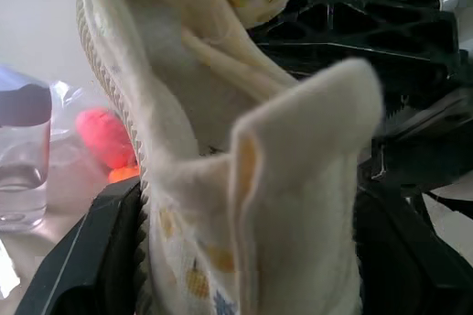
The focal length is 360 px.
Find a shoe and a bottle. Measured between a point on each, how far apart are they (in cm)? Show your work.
Shoe: pixel (178, 79), depth ≈ 7.2 cm
Bottle: pixel (14, 102), depth ≈ 26.3 cm
Gap in the image plane ≈ 14.2 cm
Depth gap = 26.3 - 7.2 = 19.1 cm
Total distance = √(gap in the image plane² + depth gap²) = √(14.2² + 19.1²) = 23.8 cm
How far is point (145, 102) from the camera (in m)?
0.064
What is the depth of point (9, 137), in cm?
27.3
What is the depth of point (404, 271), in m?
0.063
